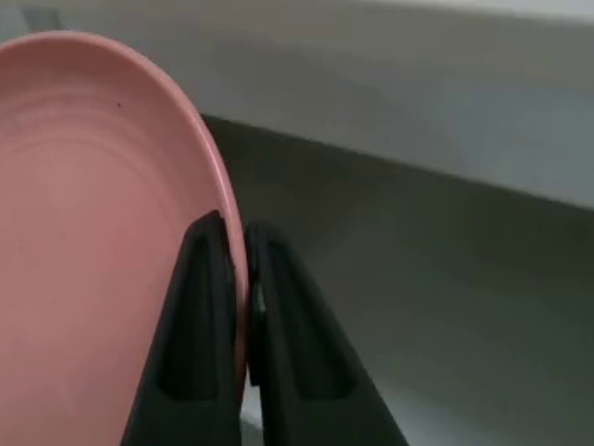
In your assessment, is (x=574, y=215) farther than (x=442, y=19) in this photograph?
Yes

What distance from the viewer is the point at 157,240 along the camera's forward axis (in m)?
0.140

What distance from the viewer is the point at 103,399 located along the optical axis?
137 millimetres

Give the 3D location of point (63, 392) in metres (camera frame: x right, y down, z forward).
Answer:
(-0.065, 0.047, 0.143)

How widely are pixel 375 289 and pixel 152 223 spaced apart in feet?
1.284

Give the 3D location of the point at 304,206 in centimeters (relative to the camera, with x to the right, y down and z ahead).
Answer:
(0.6, -1.5, 58.3)

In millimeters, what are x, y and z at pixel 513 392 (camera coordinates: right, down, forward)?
(161, 129, 444)

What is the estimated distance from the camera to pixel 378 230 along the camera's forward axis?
21.88 inches

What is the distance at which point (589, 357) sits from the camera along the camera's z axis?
0.457 metres

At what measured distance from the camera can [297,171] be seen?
615mm

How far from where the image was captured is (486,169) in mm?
187

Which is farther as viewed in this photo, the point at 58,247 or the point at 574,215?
the point at 574,215

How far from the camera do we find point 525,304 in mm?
491

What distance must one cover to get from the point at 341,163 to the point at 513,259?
0.646ft

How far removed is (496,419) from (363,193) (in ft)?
0.819

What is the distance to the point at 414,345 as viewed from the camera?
476 millimetres

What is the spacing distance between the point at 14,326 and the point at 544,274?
45.9 centimetres

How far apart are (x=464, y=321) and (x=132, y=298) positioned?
15.55 inches

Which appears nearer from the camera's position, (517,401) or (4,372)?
(4,372)

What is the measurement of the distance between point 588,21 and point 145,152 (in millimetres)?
111

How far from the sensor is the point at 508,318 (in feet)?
1.588
